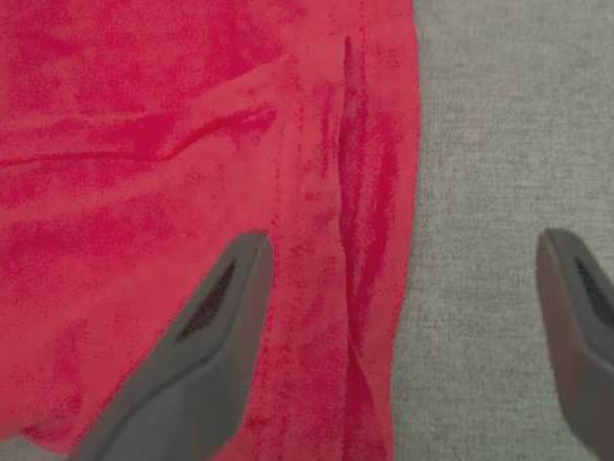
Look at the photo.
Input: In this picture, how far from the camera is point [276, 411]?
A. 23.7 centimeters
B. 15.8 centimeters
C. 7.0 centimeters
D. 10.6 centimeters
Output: B. 15.8 centimeters
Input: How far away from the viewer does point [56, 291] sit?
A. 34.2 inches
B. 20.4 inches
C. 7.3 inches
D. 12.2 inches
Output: C. 7.3 inches
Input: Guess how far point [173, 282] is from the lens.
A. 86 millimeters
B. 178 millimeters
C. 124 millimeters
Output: B. 178 millimeters
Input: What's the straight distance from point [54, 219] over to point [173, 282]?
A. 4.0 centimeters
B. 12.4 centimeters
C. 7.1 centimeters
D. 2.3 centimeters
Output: A. 4.0 centimeters
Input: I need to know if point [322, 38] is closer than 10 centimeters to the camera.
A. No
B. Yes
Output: A. No
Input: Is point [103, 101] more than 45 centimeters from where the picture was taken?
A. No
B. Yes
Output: A. No
